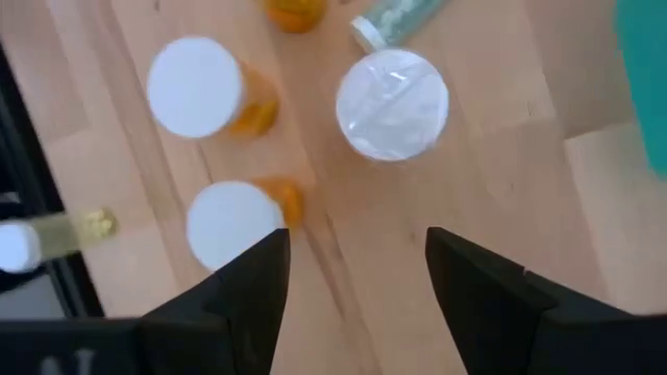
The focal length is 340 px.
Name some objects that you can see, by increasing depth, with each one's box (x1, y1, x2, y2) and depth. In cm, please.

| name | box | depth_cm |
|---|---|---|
| white round lid container | [337, 49, 449, 161] | 13.9 |
| white round lid container | [147, 36, 244, 139] | 15.0 |
| white round lid container | [187, 181, 286, 271] | 15.4 |
| teal plastic object | [351, 0, 445, 53] | 17.8 |

